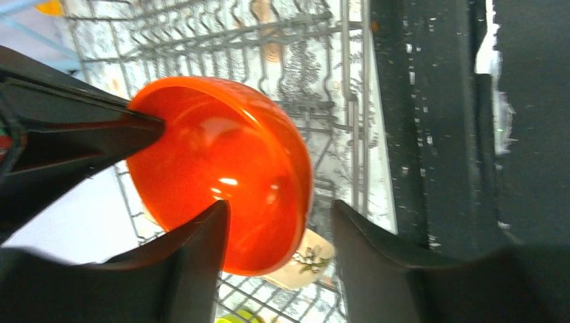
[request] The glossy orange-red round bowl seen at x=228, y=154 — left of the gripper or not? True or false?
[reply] true
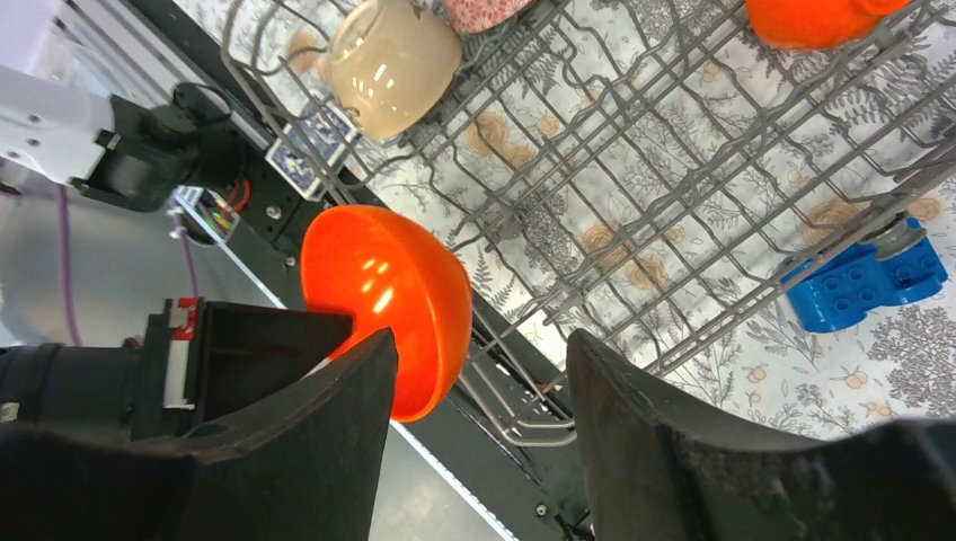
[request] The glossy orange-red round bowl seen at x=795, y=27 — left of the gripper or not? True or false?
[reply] false
